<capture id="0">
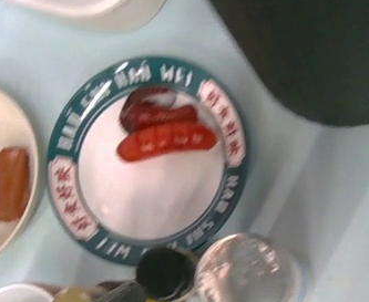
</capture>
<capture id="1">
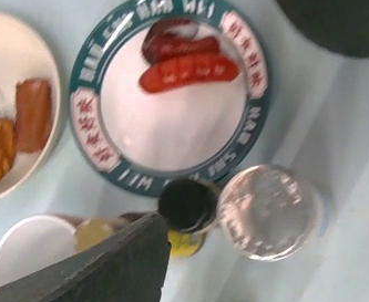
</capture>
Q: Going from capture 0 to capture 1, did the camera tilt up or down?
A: Down
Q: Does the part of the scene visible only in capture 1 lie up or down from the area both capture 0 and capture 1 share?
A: Down
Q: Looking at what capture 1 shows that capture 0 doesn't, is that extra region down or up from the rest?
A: Down
